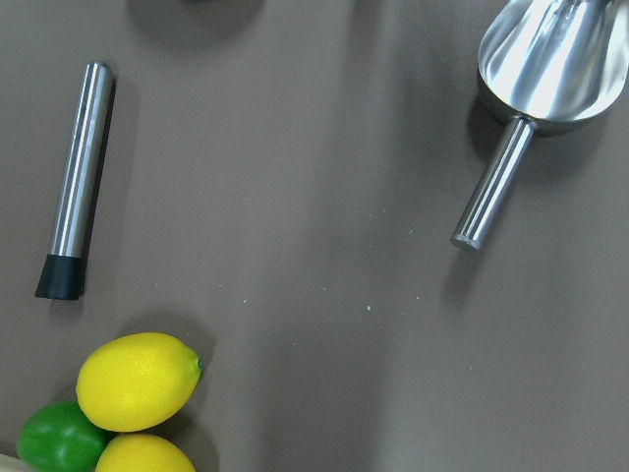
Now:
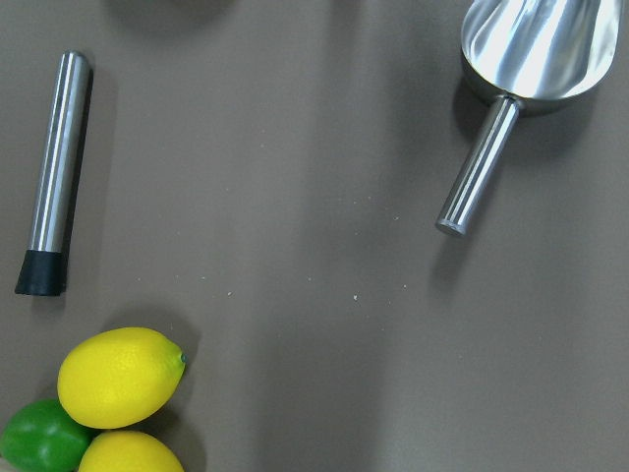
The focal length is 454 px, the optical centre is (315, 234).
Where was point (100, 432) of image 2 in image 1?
[117, 434]
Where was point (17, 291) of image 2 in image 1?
[37, 295]
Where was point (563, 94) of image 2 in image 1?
[576, 116]
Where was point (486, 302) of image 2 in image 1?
[497, 316]
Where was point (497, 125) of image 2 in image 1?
[512, 144]
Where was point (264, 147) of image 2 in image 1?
[282, 159]
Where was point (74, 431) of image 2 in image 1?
[90, 433]
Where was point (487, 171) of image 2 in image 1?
[502, 189]
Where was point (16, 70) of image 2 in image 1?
[40, 78]
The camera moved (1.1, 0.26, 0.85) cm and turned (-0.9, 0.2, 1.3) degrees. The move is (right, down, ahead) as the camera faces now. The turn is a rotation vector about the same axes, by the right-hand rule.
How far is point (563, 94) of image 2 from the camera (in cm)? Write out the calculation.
In image 1: (576, 116)
Lens distortion: small
With the camera's turn undone = (576, 116) rotated by (0.9, -0.2, -1.3) degrees = (572, 103)
Disparity in x = 572 - 563 = 9 px, too small to triangulate
Estimated depth ≈ 28.2 cm
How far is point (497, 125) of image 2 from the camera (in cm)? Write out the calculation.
In image 1: (512, 144)
Lens distortion: small
With the camera's turn undone = (512, 144) rotated by (0.9, -0.2, -1.3) degrees = (509, 132)
Disparity in x = 509 - 497 = 12 px
Pixels from centre = 509 - 315 = 194 px
Depth = (focal length · move right - pixels from centre · move ahead) / disparity = (454 · 1.1 - 194 · 0.85) / 12 = (499.4 - 164.9) / 12 = 334.5 / 12 = 27.9 cm
